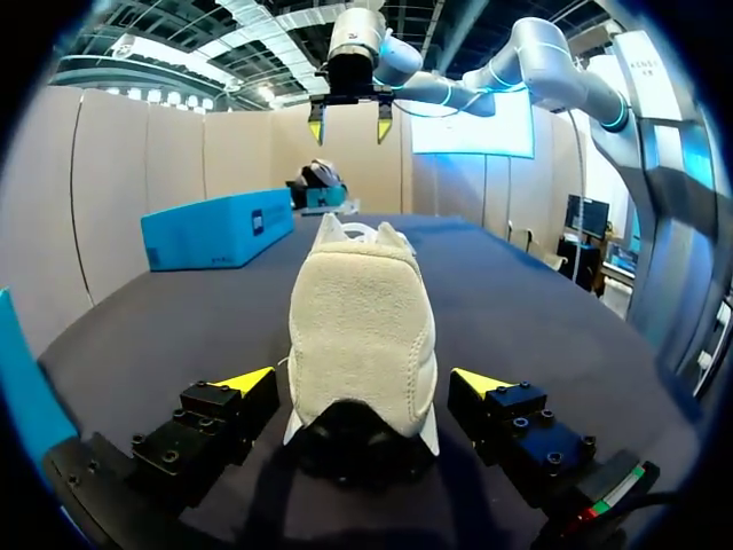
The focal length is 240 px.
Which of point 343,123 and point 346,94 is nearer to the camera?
point 346,94

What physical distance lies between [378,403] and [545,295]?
0.354 m

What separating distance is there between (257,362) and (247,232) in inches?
13.57

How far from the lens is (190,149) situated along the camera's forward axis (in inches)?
65.13

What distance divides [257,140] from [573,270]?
11.730 feet

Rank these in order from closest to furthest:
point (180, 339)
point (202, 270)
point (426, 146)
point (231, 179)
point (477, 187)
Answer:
point (180, 339) < point (202, 270) < point (426, 146) < point (477, 187) < point (231, 179)

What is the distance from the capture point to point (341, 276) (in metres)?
0.072

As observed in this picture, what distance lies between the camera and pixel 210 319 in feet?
0.841

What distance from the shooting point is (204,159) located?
1868mm

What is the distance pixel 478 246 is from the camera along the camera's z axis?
54.4 cm

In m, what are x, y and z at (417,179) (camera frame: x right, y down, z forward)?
(0.508, -0.974, 2.144)

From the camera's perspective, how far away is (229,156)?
2.072 meters

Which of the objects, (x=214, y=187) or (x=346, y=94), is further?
(x=214, y=187)

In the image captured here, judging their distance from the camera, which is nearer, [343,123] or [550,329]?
[550,329]

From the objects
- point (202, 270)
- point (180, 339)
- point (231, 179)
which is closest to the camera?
point (180, 339)

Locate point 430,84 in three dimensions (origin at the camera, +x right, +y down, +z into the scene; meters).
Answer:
(0.176, -0.526, 0.472)

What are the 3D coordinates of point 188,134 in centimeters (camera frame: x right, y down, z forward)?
(-170.3, -141.6, 155.3)

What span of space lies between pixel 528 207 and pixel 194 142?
3.373 meters

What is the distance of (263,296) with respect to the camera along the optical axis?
317 millimetres

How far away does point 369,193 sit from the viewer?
7.626 ft

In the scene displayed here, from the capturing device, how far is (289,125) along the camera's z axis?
223.4 centimetres

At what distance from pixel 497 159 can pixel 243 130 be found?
264.8 centimetres

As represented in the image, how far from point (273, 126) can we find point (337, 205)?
58.08 inches
